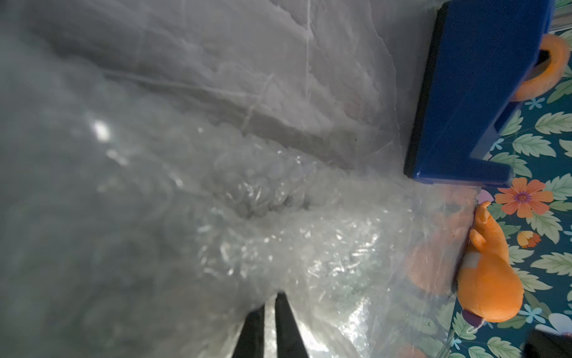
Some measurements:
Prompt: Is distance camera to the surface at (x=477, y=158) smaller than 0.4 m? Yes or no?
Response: yes

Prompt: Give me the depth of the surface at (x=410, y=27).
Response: About 0.175 m.

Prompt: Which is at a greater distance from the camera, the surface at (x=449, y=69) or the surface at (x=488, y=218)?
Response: The surface at (x=488, y=218) is the more distant one.

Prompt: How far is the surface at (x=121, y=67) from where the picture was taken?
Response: Approximately 0.060 m.

